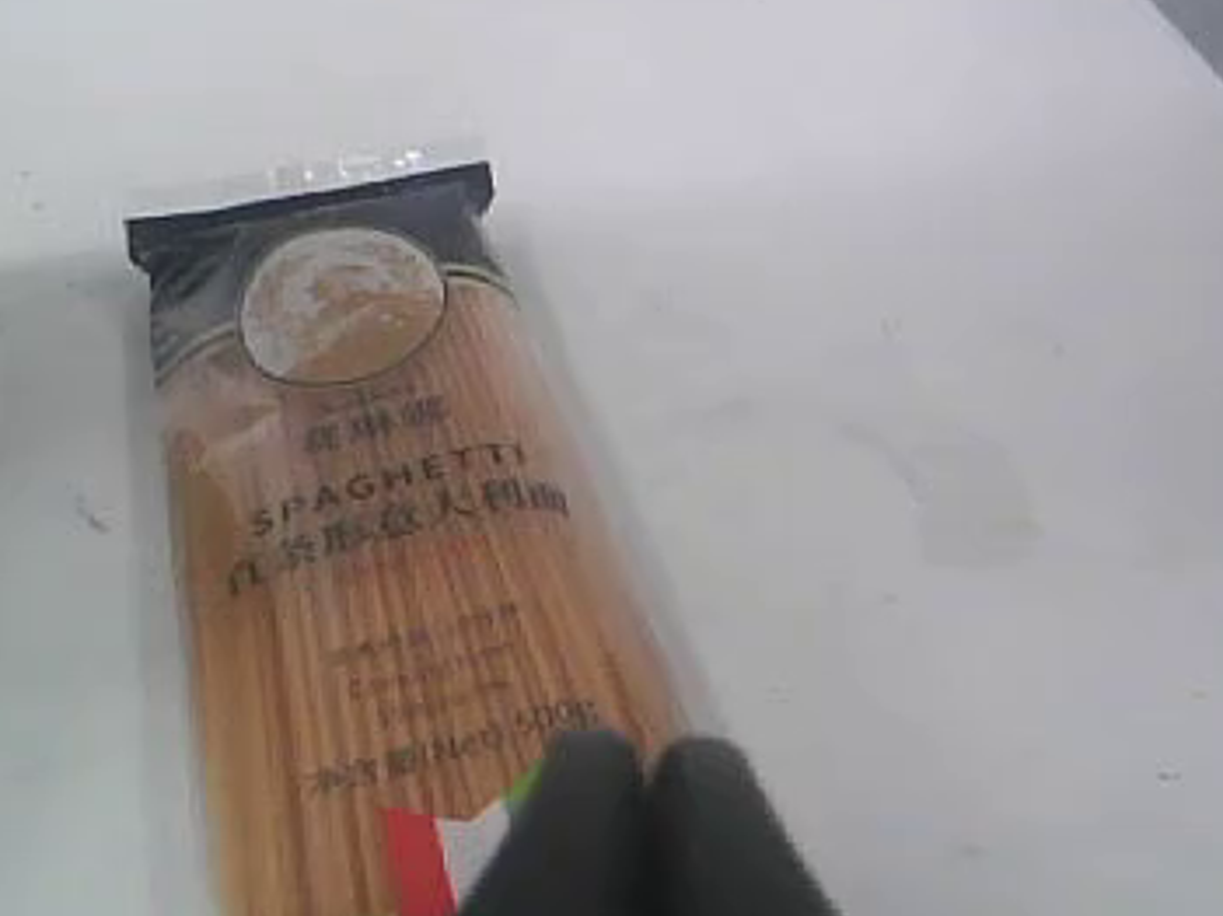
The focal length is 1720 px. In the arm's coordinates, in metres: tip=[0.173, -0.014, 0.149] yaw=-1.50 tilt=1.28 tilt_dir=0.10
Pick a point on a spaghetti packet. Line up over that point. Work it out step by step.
Spaghetti packet: at (375, 589)
Going straight down, the gripper lands: below the picture
Offset right in the picture ≈ -0.063 m
Offset up in the picture ≈ 0.170 m
Picture right, in the arm's axes = (cos(yaw), sin(yaw)) = (cos(-1.50), sin(-1.50)) = (0.071, -0.997)
Picture up, in the arm's axes = (-sin(yaw), cos(yaw)) = (0.997, 0.071)
Move = offset right * picture right + offset up * picture up = -0.063 * (0.071, -0.997) + 0.170 * (0.997, 0.071) = (0.165, 0.075) m
Goal = tip + move = (0.173, -0.014) + (0.165, 0.075) = (0.338, 0.061) m
Distance to move = sqrt(0.165^2 + 0.075^2) = 0.181 m
Lined up to begin with (within 0.02 m)? 0.181 >= 0.02, so no
